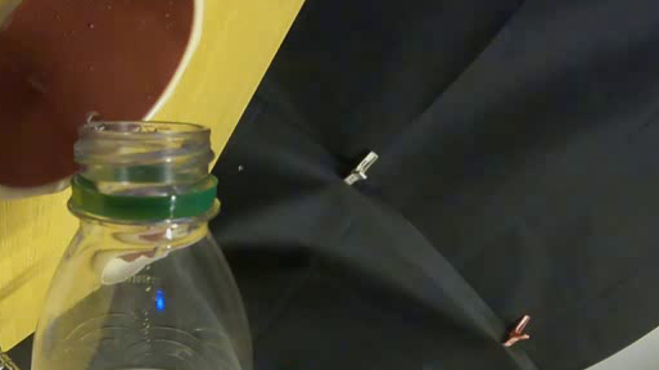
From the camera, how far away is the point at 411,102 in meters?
1.000

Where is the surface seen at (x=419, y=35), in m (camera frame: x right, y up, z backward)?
(0.244, 0.389, -0.925)

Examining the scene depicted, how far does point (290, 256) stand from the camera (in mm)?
899

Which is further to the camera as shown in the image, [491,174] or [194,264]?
[491,174]

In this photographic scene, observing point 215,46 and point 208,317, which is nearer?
point 208,317

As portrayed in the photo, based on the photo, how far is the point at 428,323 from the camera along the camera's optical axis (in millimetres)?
1025

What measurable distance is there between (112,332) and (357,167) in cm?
102.4

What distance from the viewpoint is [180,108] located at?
40.2cm

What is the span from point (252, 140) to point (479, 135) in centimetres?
57.5

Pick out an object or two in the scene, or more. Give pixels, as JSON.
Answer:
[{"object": "clear plastic bottle", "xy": [141, 346]}]

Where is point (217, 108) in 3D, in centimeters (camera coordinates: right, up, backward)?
(-13.3, 10.9, -50.2)

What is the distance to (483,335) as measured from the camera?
1.152 metres

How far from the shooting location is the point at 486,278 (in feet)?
3.781

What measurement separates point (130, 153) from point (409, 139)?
100.0 centimetres

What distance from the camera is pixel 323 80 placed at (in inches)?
39.75

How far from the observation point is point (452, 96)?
976 mm

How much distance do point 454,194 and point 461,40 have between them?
1.409 ft

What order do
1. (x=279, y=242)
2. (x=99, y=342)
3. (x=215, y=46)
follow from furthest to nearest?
(x=279, y=242) > (x=215, y=46) > (x=99, y=342)
